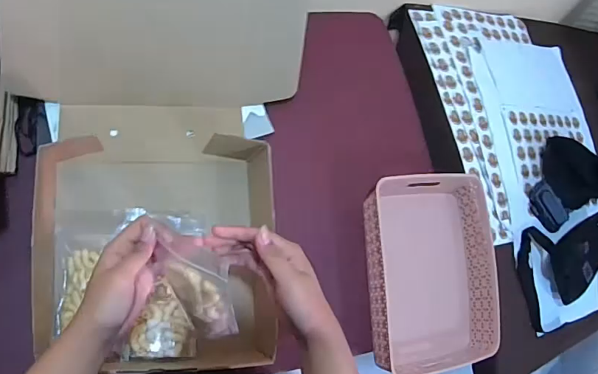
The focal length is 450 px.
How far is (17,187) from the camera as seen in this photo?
61.5 cm

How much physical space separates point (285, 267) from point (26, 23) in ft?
1.754

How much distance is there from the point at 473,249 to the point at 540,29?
69.0cm

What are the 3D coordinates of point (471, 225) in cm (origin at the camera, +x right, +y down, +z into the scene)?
(32.8, 7.5, 80.5)

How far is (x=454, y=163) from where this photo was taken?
2.793 feet

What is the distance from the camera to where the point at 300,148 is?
0.793 metres

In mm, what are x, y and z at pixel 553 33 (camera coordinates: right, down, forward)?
(756, -392, 1093)

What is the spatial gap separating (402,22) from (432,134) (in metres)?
0.254

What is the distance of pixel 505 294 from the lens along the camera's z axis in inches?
29.23

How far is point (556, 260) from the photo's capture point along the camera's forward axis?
0.821 metres

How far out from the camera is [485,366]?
2.460 ft

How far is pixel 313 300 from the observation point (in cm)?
43.6

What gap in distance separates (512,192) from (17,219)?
905 mm

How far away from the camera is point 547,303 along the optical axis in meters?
0.789

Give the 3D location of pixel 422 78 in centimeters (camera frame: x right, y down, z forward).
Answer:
(26.9, -21.7, 91.5)

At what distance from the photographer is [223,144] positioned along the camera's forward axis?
0.657 metres
